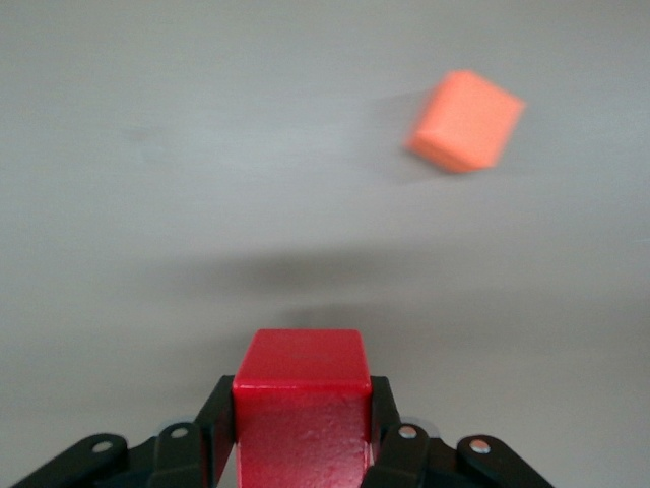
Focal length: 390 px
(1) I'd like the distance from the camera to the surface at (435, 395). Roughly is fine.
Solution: 34 cm
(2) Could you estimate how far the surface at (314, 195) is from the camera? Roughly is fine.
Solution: 31 cm
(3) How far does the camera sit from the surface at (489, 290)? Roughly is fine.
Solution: 33 cm
